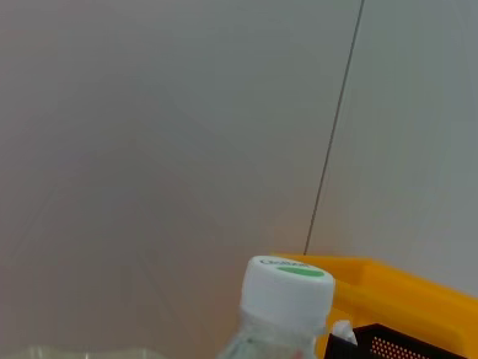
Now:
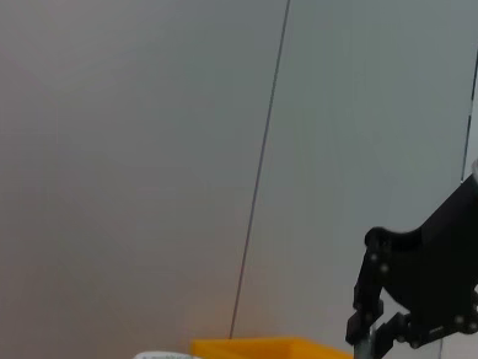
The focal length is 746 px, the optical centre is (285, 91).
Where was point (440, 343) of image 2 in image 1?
out of view
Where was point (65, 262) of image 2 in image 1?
[154, 168]
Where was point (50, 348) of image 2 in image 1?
[138, 250]
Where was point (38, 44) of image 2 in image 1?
out of view
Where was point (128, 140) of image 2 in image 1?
[217, 52]
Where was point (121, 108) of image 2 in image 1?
[211, 19]
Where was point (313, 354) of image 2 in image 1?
[387, 275]
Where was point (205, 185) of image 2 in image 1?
[289, 102]
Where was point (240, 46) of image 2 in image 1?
out of view
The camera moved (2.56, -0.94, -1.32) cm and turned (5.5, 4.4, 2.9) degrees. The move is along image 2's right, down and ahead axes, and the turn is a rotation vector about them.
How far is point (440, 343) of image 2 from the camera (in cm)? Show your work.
In image 1: out of view, so can't triangulate
Depth ~ 98.8 cm
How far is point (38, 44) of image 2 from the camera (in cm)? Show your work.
In image 1: out of view, so can't triangulate
Depth ~ 51.9 cm
